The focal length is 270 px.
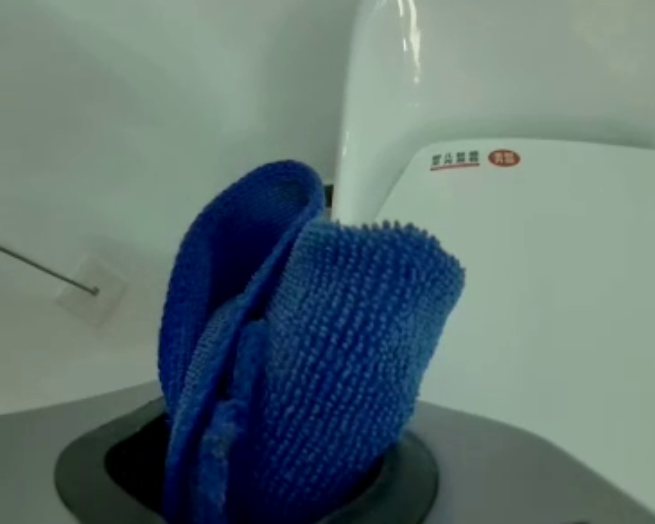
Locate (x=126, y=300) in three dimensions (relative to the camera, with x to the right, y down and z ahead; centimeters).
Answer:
(-34.4, 7.4, 38.6)

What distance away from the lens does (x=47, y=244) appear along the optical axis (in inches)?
10.13

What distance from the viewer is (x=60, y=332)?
0.925ft

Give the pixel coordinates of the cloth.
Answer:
(295,347)

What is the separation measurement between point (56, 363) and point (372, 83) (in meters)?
0.557

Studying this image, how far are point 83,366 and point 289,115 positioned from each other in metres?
0.715

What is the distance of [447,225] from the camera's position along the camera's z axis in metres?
0.178

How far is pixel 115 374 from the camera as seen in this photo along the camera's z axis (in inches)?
14.63

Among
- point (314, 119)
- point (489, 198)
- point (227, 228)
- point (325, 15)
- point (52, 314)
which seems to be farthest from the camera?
point (314, 119)

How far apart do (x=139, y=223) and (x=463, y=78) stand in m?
0.499

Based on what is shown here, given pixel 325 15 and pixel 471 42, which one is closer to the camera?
pixel 471 42

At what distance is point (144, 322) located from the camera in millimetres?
421

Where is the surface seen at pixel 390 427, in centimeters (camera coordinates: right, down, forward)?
(1.4, 3.4, 5.4)

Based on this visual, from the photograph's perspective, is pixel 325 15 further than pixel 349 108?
Yes

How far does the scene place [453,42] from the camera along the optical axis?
18.2 centimetres

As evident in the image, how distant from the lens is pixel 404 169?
0.219 metres

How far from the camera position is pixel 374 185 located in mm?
221

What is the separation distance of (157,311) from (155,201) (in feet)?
0.699
